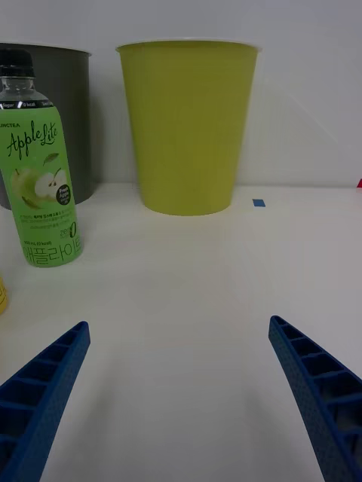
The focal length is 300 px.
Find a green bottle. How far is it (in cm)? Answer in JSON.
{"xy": [41, 162], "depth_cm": 27.5}
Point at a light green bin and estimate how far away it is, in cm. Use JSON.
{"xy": [189, 124], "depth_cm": 39.0}
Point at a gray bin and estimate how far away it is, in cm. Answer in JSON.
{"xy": [72, 121], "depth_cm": 44.4}
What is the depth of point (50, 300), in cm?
27.7
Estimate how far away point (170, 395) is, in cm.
19.3
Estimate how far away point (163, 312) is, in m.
0.264
